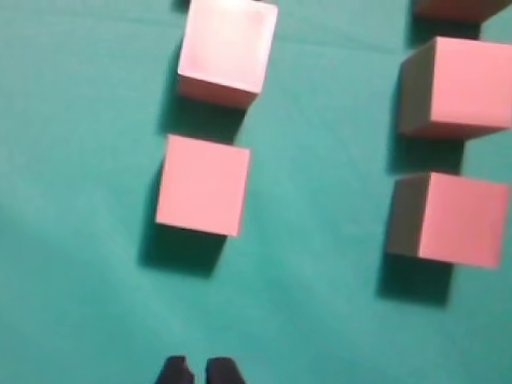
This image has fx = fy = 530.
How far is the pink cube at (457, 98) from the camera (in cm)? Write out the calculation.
Real size ~ 3.5 cm
Opposite edges: (455, 137), (461, 39)
Apparent size = sqrt((461 - 455)**2 + (137 - 39)**2) = 98 px
Depth = focal length * real size / apparent size = 530 * 3.5 / 98 = 18.9 cm
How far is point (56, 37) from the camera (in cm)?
20.8
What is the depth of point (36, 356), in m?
0.209
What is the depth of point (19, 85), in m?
0.208
